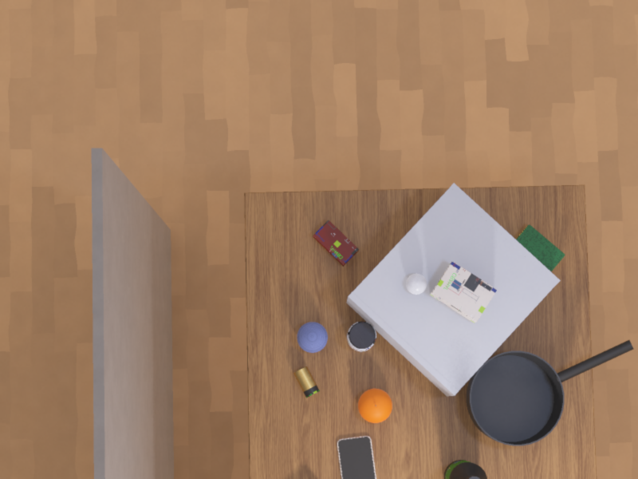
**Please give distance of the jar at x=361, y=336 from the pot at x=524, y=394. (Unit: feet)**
1.3

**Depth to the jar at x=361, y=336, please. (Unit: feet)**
11.1

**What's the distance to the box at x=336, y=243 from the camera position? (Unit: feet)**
11.3

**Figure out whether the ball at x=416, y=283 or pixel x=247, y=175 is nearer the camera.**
ball at x=416, y=283

